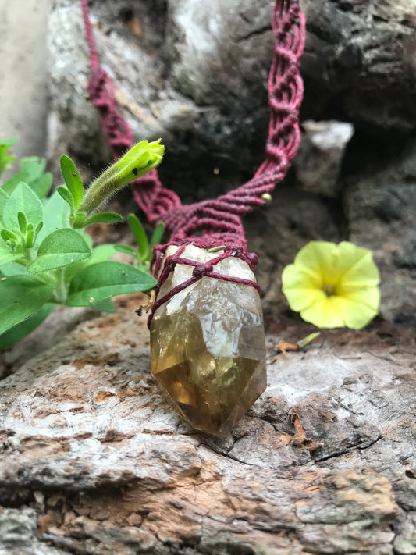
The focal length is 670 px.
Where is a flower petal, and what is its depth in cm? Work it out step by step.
Position in the image: (357, 310)
Edges: (339, 311), (378, 309)
Size in pixels = √((378 - 339)² + (311 - 309)²) = 39 px
True size ≈ 1.3 cm
Distance from the camera = focal length · true size / size in pixels = 670 · 1.3 / 39 = 22.3 cm
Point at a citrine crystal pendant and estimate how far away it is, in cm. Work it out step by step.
Position in the image: (210, 343)
Edges: (205, 250), (215, 434)
Size in pixels = √((215 - 205)² + (434 - 250)²) = 184 px
True size ≈ 4.5 cm
Distance from the camera = focal length · true size / size in pixels = 670 · 4.5 / 184 = 16.4 cm
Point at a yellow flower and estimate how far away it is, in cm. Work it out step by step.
Position in the image: (333, 285)
Edges: (284, 269), (379, 300)
Size in pixels = √((379 - 284)² + (300 - 269)²) = 100 px
True size ≈ 3.4 cm
Distance from the camera = focal length · true size / size in pixels = 670 · 3.4 / 100 = 22.8 cm
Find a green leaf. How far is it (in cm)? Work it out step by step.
Position in the image: (106, 282)
Edges: (69, 290), (153, 277)
Size in pixels = √((153 - 69)² + (290 - 277)²) = 85 px
True size ≈ 2.3 cm
Distance from the camera = focal length · true size / size in pixels = 670 · 2.3 / 85 = 18.1 cm
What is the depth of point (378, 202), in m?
0.246
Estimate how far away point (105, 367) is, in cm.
18.7
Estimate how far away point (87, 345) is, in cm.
19.8
